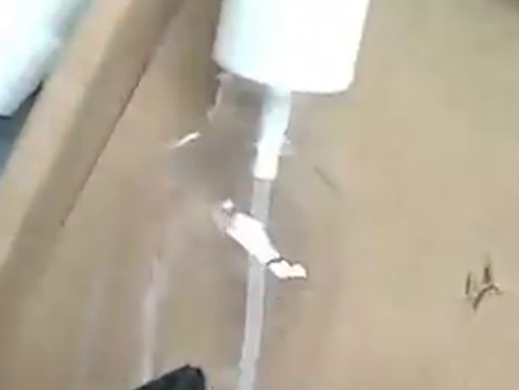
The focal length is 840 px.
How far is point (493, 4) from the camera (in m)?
0.156
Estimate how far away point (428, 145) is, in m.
0.162
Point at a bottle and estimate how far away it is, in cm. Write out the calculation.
Pixel: (233, 254)
Edges: (135, 205), (340, 257)
Span in pixels = √((340 − 135)² + (257 − 205)²) = 211 px
True span ≈ 4.2 cm
Distance = focal length × true span ÷ span in pixels = 840 × 4.2 ÷ 211 = 16.7 cm
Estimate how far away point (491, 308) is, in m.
0.171
